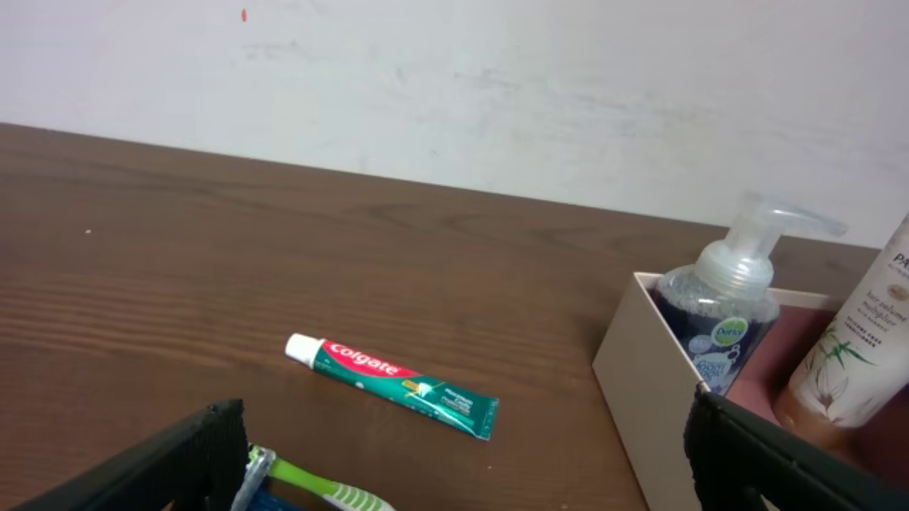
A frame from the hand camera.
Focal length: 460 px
you're the gripper. is the green-and-white toothbrush less than 9.6 cm from your fingertips? Yes or no?
Answer:
no
Moving forward 8 cm along where it's aimed, does the hand stay short of the toothpaste tube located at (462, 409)? Yes or no?
Answer:
yes
how far left or right do the fingers have to go to be in line with the toothpaste tube
Answer:
right by 0.3 cm
